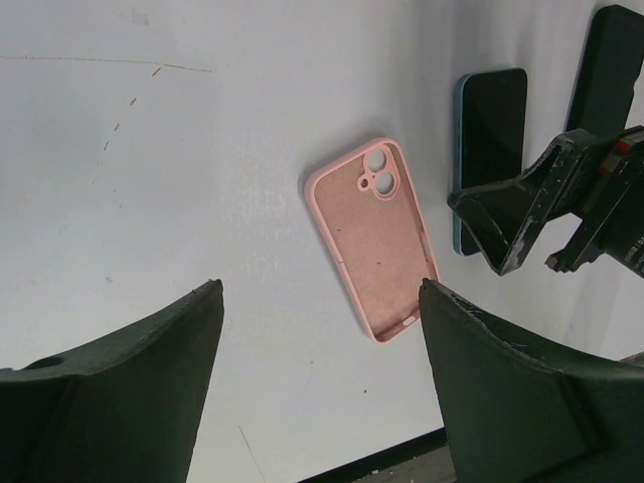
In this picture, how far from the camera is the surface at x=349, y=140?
10.3 in from the camera.
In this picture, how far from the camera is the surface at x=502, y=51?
11.8 in from the camera.
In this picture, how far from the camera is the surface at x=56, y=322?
8.2 in from the camera.
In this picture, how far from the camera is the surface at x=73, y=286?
8.2 in from the camera.
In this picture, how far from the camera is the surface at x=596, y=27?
13.3 in from the camera.
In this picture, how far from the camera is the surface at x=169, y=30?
7.7 in from the camera.
